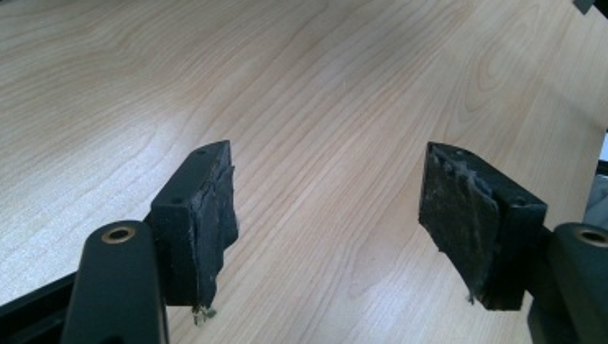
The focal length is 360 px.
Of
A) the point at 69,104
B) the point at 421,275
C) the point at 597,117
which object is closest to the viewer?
the point at 69,104

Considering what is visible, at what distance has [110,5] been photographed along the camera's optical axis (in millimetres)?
186

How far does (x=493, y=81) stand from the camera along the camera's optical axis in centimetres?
30.1

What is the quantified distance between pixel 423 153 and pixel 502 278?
171 millimetres

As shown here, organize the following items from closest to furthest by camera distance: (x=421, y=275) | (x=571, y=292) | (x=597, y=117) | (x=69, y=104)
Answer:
(x=571, y=292) < (x=69, y=104) < (x=421, y=275) < (x=597, y=117)

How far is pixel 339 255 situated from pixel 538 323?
0.413ft

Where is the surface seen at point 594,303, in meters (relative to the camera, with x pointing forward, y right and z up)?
(0.054, 0.043, -0.019)

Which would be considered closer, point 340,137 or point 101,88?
point 101,88

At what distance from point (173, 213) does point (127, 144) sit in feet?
0.379

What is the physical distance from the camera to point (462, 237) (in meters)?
0.087

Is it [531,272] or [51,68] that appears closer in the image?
[531,272]

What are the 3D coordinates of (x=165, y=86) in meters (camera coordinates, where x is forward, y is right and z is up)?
(0.184, -0.073, 0.045)

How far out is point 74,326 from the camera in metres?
0.049

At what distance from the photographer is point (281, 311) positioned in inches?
6.73

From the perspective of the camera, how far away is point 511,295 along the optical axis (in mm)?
79

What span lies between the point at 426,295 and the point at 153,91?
18.7 cm

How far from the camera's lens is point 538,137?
30.0 cm

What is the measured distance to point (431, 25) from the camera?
0.293 metres

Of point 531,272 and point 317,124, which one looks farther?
point 317,124

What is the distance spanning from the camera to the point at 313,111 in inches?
8.54

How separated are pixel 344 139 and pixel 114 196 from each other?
13.0 cm

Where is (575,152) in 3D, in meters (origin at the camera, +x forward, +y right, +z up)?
(0.315, 0.236, 0.017)

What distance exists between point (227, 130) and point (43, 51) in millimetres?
95
